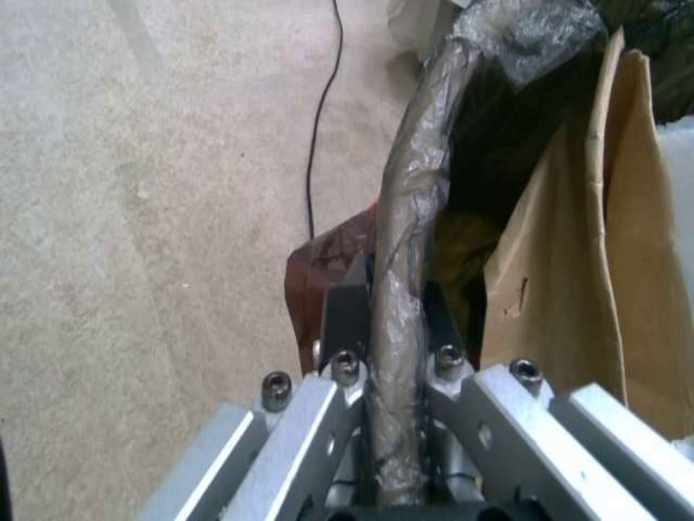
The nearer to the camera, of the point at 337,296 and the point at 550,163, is the point at 337,296.
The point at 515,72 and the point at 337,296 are 9 centimeters apart.
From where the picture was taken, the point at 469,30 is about 13 centimeters away.
